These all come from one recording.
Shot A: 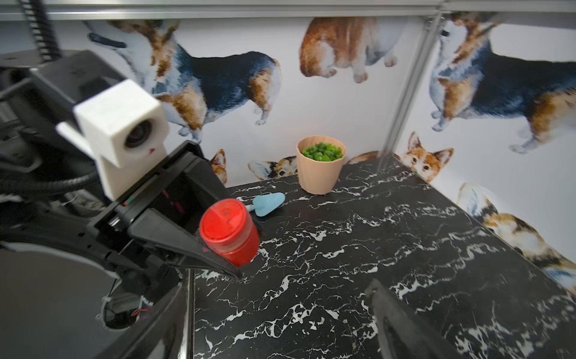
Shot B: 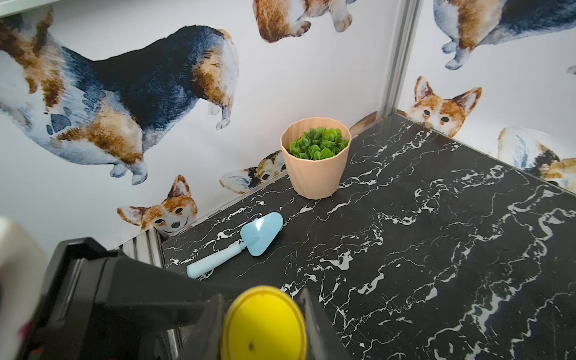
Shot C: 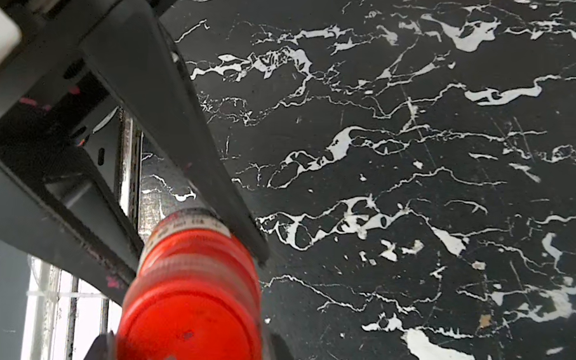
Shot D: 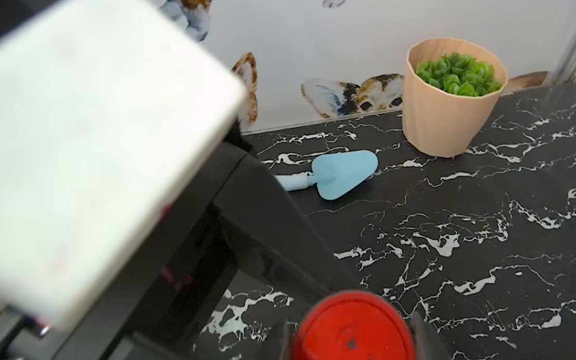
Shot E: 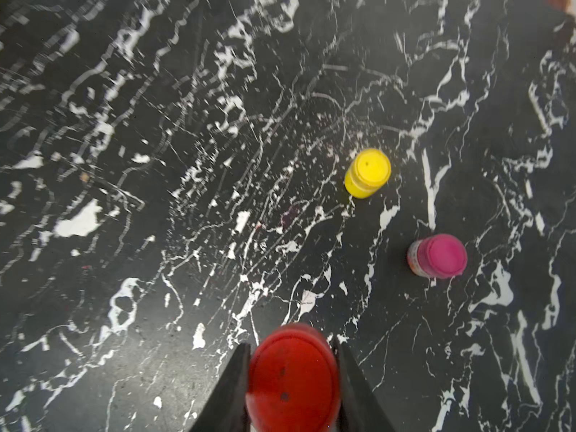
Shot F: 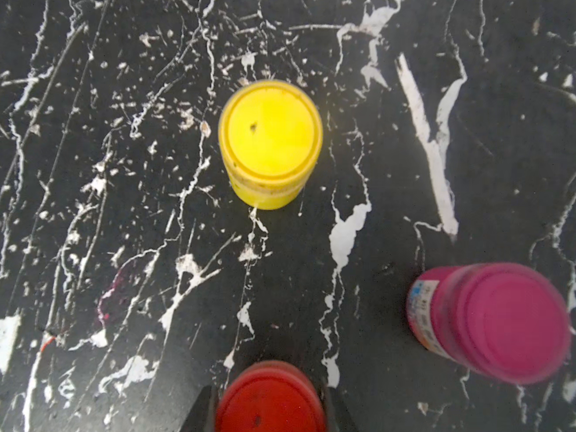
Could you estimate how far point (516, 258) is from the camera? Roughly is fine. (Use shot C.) approximately 0.35 m
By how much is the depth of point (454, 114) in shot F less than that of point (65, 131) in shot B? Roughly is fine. 0.17 m
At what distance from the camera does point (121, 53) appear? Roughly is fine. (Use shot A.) approximately 0.42 m
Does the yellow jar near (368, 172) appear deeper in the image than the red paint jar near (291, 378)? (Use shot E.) yep
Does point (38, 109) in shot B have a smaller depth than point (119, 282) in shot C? nope
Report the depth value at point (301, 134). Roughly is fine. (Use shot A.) approximately 0.64 m
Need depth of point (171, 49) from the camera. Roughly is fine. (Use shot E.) approximately 0.26 m
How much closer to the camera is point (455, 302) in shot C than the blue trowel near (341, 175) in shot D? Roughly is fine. 0.12 m
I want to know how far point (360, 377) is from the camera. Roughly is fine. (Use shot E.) approximately 0.07 m
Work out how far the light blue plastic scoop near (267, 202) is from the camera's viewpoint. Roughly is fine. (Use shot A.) approximately 0.55 m
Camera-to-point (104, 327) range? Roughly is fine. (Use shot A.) approximately 0.35 m
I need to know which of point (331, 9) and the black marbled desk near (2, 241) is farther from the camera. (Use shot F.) point (331, 9)
